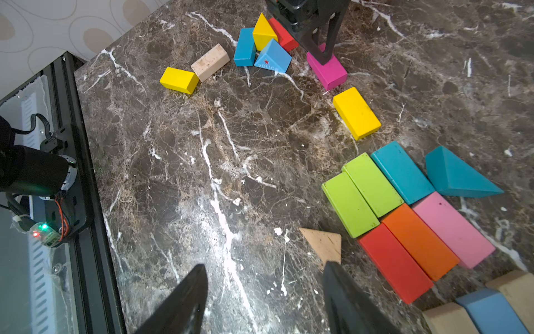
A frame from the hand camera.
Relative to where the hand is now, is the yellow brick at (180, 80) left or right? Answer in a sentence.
With the gripper as reference, the yellow brick at (180, 80) sits to the left.
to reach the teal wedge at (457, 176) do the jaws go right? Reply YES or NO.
YES
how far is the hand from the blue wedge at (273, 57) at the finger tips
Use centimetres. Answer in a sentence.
The gap from the gripper tips to the blue wedge at (273, 57) is around 26.3 cm.
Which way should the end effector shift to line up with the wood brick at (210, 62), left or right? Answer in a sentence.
Relative to the gripper, the wood brick at (210, 62) is on the left.
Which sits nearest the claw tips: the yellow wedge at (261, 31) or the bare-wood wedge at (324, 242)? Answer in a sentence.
Comparing distances from the fingertips to the yellow wedge at (261, 31) and to the bare-wood wedge at (324, 242), the shorter one belongs to the bare-wood wedge.
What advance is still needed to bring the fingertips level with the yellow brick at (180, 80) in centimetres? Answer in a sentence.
The axial distance from the jaws to the yellow brick at (180, 80) is 26.9 cm.
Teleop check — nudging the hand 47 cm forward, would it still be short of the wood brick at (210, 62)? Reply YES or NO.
NO
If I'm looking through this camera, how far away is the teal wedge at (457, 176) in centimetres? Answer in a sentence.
The estimated depth of the teal wedge at (457, 176) from the camera is 17.2 cm.
